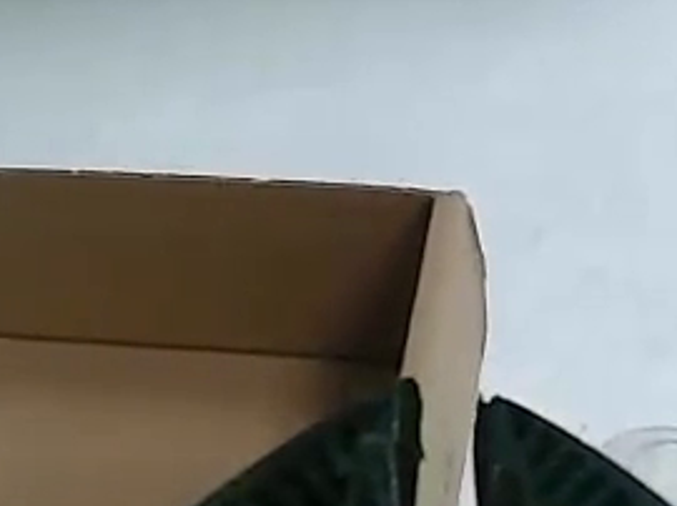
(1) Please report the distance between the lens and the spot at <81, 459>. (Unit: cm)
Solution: Close to 22.9 cm.
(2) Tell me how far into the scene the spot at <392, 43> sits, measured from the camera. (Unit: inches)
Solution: Roughly 13.4 in.
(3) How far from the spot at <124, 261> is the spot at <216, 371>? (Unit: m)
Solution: About 0.029 m, straight-line.
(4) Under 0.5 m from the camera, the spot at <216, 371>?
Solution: Yes.
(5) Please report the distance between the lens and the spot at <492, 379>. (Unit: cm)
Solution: The spot at <492, 379> sits about 24.8 cm away.
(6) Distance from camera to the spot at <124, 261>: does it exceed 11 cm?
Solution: Yes.
